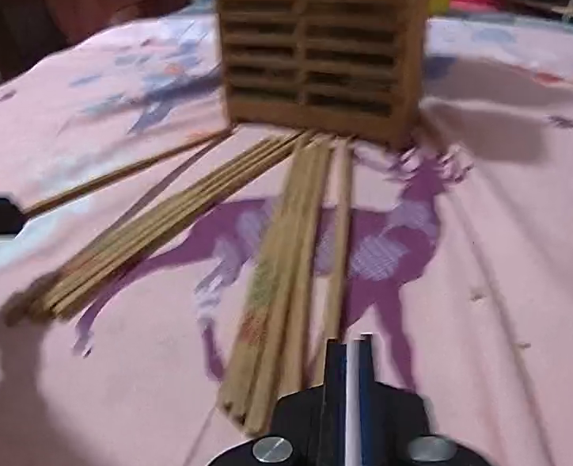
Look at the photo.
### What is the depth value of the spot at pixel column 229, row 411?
Maybe 17.7 cm.

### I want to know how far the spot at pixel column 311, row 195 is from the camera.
Looks like 27.9 cm.

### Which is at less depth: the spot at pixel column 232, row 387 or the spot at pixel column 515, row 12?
The closer one is the spot at pixel column 232, row 387.

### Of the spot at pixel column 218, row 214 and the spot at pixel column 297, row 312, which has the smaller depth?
The spot at pixel column 297, row 312, it seems.

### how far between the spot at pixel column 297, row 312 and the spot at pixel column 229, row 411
I'd say 5.4 cm.

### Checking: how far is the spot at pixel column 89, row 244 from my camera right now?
The depth is 26.7 cm.

